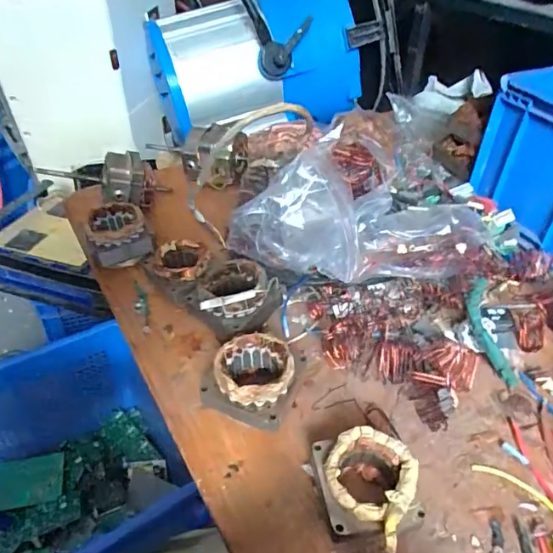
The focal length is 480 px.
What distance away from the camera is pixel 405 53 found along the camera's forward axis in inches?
46.22

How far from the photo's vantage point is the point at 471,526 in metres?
0.391

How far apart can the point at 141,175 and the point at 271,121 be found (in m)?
0.249

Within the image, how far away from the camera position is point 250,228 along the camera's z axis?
1.921ft

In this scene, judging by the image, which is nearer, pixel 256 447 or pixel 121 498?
pixel 256 447

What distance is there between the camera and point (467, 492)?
413 mm

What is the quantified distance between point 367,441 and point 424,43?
105.5 centimetres

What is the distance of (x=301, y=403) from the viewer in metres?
0.468

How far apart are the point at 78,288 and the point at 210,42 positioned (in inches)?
23.44

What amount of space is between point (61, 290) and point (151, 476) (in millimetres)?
453

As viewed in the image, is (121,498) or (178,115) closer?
(121,498)

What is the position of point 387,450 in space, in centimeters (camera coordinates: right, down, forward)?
(8.9, 13.9, 39.0)

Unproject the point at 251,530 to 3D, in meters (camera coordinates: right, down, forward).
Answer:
(-0.020, 0.203, 0.388)

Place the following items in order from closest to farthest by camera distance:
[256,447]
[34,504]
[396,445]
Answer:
[396,445]
[256,447]
[34,504]

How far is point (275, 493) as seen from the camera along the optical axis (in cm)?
41.1

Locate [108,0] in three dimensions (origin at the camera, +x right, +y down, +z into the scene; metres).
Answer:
(-0.368, -0.603, 1.049)

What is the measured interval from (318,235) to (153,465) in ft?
2.492

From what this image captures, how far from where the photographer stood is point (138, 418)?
1.140 metres

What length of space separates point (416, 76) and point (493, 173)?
2.066 feet

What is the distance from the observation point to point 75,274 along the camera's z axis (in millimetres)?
1019

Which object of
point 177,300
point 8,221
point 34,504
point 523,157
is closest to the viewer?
point 177,300

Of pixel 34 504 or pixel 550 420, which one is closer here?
pixel 550 420

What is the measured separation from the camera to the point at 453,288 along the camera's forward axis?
0.582 meters
